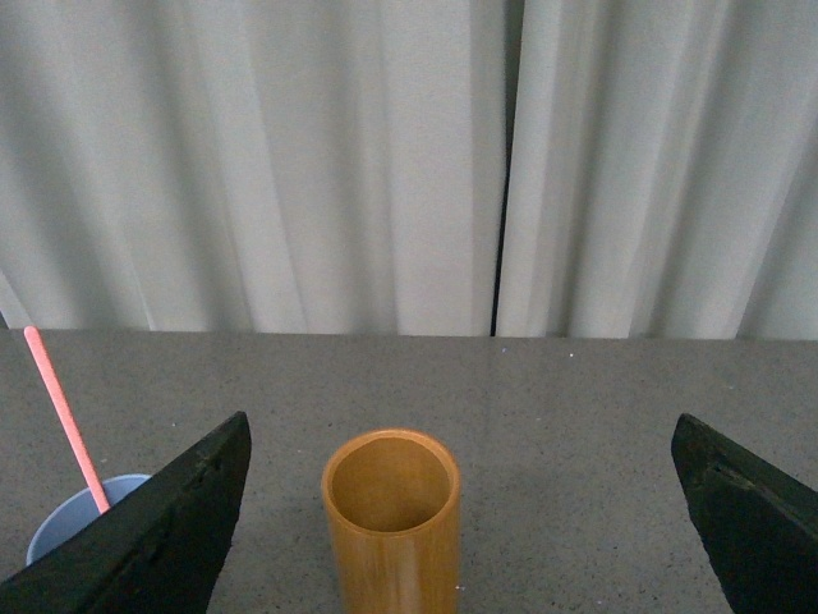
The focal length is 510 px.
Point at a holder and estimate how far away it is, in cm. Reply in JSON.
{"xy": [390, 517], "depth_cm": 34.1}
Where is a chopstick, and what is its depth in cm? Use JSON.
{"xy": [64, 415], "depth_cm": 31.3}
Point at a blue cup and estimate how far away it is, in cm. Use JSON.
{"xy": [81, 504], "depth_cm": 32.0}
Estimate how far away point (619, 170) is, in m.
0.56
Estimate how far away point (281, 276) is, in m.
0.64
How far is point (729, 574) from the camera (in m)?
0.08
